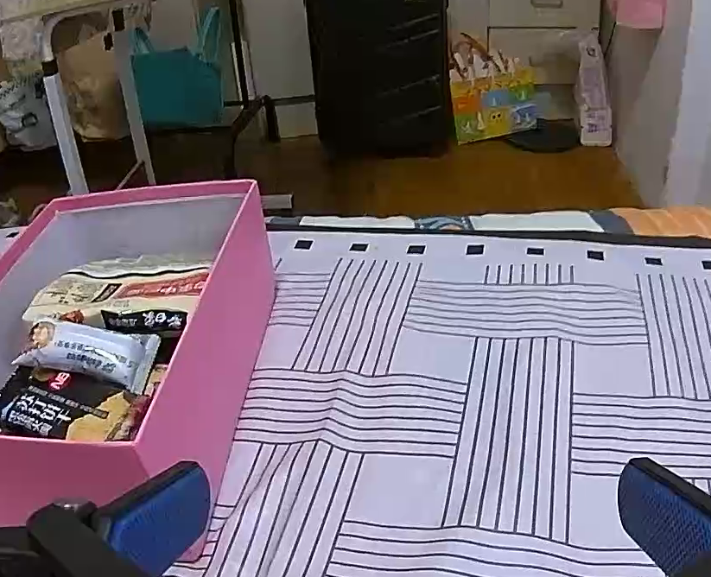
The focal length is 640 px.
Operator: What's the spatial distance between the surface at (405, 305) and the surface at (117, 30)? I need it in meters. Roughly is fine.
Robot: About 1.09 m.
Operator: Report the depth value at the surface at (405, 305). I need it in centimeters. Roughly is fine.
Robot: About 52 cm.
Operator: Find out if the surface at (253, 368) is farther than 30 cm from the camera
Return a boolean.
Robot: True
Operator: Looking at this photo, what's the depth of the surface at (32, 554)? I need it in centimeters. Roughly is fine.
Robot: About 8 cm.
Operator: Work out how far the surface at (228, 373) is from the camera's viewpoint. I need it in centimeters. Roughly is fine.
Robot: About 43 cm.
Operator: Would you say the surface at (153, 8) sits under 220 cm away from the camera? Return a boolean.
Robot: True
